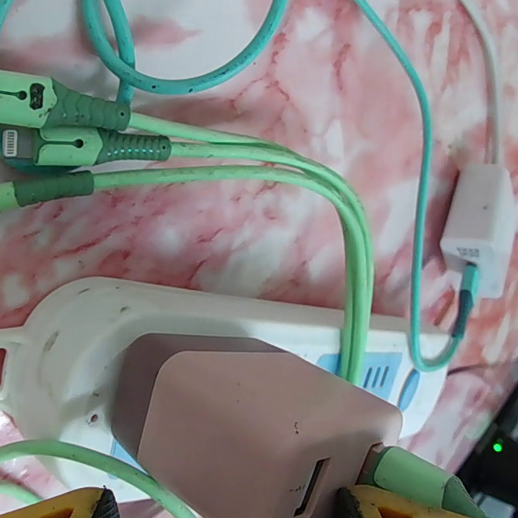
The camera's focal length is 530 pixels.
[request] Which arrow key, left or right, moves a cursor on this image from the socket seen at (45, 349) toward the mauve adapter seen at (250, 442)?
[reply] right
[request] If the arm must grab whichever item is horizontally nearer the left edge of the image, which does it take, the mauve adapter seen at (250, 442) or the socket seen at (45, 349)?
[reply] the socket
